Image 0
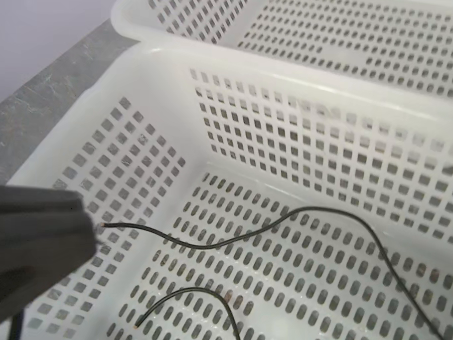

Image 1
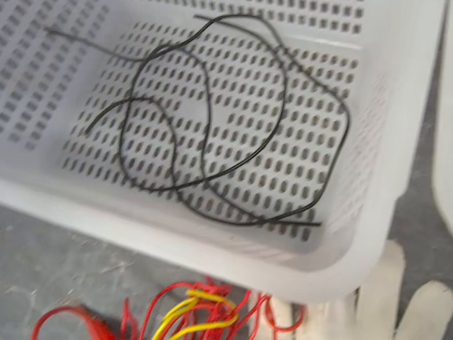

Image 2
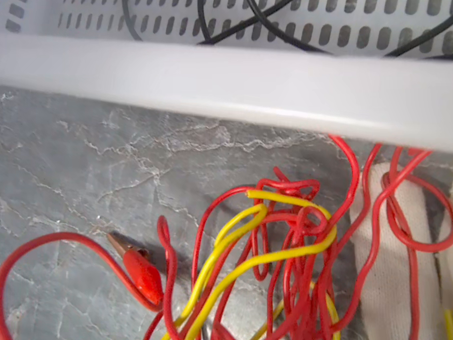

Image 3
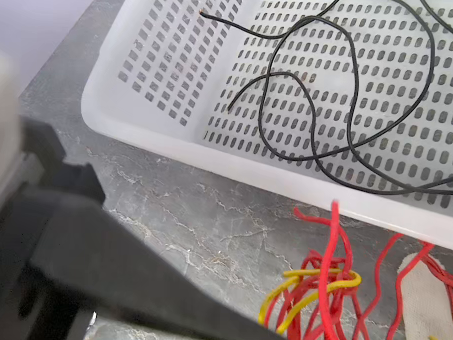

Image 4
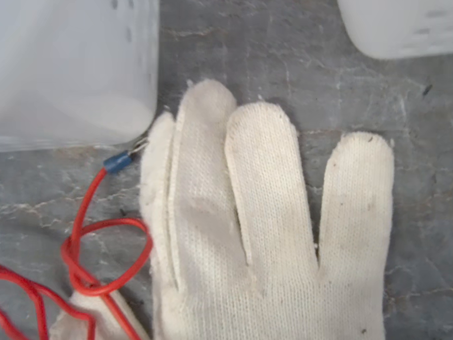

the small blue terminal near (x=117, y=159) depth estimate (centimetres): 15.8
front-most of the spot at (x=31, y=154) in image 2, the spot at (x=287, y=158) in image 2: spot at (x=287, y=158) in image 2
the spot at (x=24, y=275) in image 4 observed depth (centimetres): 16.5
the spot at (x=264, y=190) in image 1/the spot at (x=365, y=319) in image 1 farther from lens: spot at (x=264, y=190) in image 1
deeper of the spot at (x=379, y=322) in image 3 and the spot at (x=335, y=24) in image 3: spot at (x=335, y=24) in image 3
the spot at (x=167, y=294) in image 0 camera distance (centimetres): 27.8
